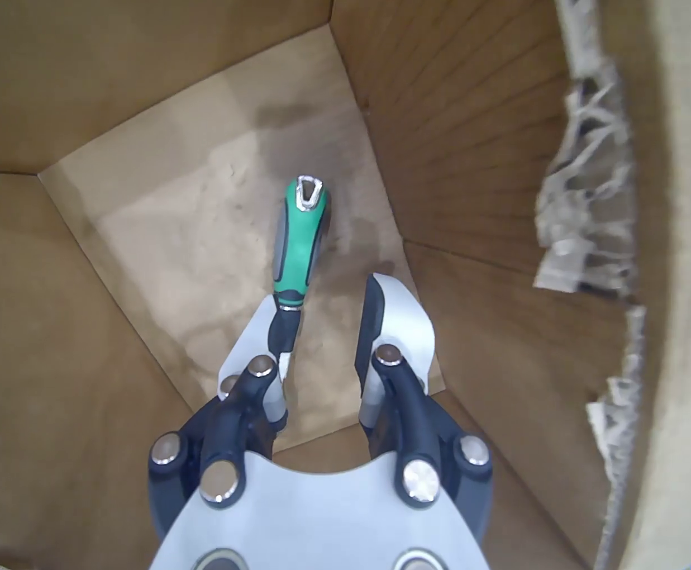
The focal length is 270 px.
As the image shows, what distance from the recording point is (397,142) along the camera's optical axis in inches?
5.54

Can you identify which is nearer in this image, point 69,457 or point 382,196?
point 69,457

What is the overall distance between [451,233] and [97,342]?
0.730 feet

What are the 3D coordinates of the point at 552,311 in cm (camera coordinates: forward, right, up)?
(8.4, 6.4, -0.9)

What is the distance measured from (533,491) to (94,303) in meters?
0.297

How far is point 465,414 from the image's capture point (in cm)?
22.0

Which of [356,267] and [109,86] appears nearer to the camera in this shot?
[109,86]

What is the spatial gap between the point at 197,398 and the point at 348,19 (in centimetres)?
28.1

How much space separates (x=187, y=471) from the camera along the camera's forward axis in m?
0.068

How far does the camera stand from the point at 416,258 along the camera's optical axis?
19.0 cm

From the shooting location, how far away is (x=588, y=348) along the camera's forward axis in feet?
0.248

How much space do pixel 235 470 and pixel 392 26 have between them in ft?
0.500

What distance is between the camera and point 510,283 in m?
0.098

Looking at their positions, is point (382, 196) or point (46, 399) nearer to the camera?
point (46, 399)

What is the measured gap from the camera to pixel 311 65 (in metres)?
0.168

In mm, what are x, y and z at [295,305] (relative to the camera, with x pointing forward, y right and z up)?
(189, -36, -16)

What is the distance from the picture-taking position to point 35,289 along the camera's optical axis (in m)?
0.136

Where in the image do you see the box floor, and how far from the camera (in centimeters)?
(179, 213), 18.5 centimeters
